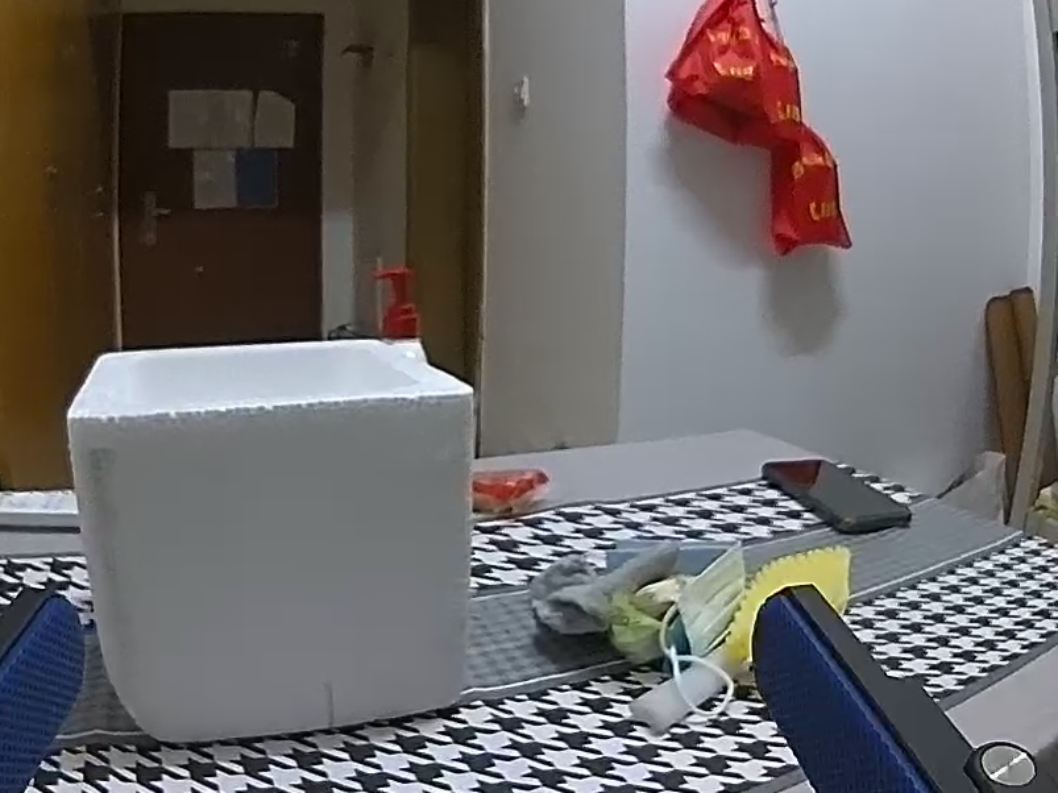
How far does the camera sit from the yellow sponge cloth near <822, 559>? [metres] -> 0.439 metres.
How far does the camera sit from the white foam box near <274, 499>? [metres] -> 0.334 metres.
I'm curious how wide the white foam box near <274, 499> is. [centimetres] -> 16.9 centimetres.
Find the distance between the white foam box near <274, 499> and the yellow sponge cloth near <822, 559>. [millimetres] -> 329 millimetres.
